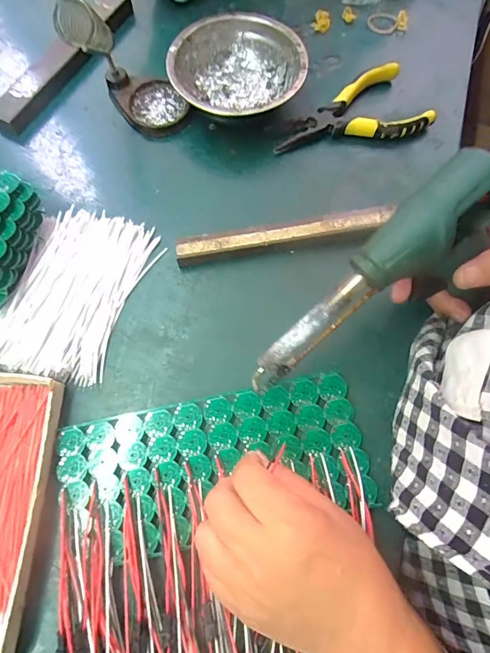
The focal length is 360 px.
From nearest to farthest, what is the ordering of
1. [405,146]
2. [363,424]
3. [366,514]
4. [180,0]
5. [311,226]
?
1. [366,514]
2. [363,424]
3. [311,226]
4. [405,146]
5. [180,0]

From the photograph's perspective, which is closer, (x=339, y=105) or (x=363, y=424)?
(x=363, y=424)

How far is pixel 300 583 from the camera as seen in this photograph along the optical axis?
0.585 ft

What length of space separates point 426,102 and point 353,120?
0.092m

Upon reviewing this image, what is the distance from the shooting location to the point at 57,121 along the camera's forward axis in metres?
0.374

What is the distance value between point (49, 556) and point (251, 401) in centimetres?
17.8

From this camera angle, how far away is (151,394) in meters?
0.281

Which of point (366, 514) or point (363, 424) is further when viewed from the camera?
point (363, 424)

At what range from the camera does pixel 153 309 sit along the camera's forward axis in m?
0.306

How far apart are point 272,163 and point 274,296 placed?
0.443 feet

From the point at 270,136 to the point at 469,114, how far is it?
60.5cm

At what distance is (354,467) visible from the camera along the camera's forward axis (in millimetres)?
255

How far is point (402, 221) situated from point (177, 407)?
0.195 metres

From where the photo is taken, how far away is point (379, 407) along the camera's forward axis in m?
0.278

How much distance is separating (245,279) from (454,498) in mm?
213

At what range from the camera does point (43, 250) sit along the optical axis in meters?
0.322

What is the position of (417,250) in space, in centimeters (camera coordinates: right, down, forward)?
(9.6, -4.2, 20.6)

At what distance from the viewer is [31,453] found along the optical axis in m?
0.252

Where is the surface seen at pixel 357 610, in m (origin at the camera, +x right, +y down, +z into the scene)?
(0.056, 0.142, 0.179)

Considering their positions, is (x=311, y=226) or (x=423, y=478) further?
(x=311, y=226)

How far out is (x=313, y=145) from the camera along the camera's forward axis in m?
0.358

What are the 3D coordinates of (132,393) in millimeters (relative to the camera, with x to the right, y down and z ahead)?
(-88, 53, 282)

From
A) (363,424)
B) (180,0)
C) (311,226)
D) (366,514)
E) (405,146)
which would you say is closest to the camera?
(366,514)
